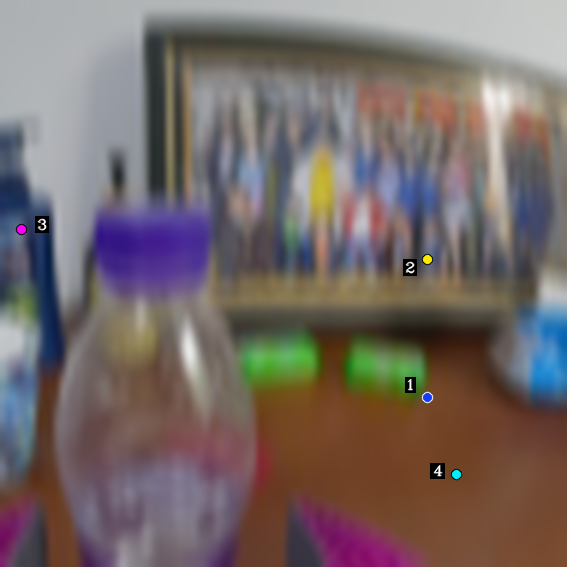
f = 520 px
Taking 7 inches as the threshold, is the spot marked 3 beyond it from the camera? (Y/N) Y
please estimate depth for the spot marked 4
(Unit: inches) 15.4 inches
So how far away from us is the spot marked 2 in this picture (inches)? 24.5 inches
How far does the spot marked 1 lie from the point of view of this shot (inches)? 19.7 inches
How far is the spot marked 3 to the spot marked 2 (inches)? 17.9 inches
